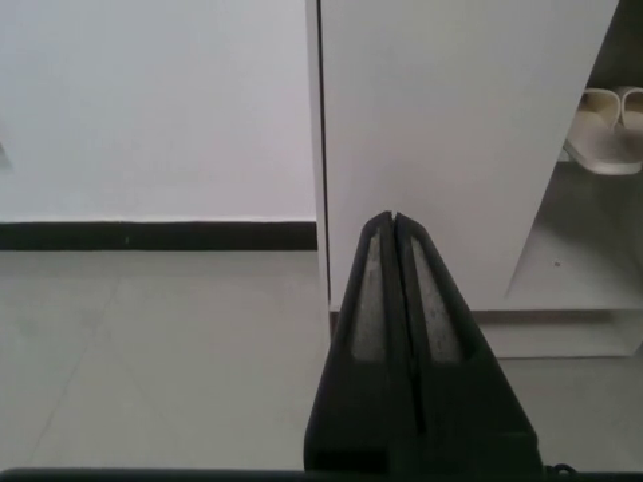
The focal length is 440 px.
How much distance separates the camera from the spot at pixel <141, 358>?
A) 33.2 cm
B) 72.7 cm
B

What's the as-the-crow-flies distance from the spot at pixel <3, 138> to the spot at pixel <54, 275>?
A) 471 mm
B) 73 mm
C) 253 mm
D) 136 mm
C

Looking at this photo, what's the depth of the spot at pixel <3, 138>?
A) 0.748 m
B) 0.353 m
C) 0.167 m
A

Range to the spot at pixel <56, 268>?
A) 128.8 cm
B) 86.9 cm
B

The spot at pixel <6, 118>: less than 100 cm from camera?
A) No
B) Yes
B

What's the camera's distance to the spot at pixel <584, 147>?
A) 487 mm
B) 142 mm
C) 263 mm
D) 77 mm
A

